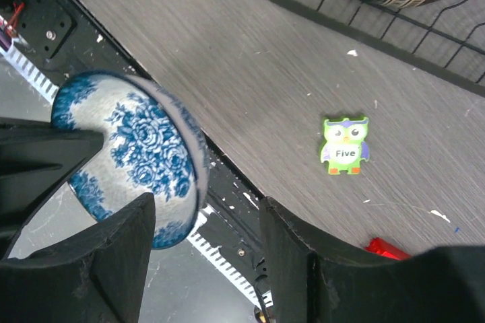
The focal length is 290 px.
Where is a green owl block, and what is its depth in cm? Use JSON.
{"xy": [345, 151], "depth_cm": 34.3}
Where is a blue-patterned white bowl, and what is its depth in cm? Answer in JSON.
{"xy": [151, 159], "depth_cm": 21.4}
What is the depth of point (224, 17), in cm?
33.7
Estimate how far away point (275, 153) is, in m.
0.38
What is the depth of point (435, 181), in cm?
35.2
